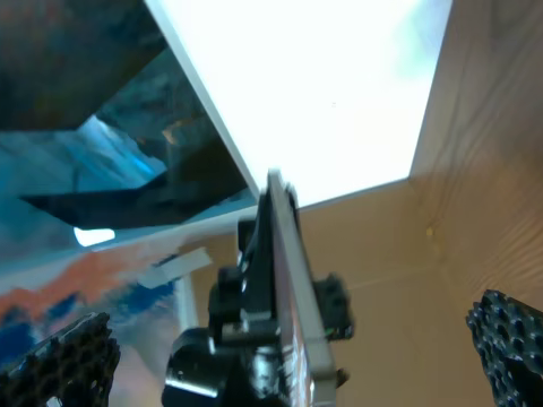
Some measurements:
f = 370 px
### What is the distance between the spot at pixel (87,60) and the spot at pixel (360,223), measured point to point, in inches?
25.1 inches

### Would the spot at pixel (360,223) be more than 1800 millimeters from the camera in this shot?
no

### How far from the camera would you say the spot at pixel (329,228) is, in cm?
87.8 centimeters

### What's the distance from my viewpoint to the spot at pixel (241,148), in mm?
689 millimeters

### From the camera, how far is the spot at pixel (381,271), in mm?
813 millimeters

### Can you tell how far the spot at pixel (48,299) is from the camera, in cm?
95.2 centimeters

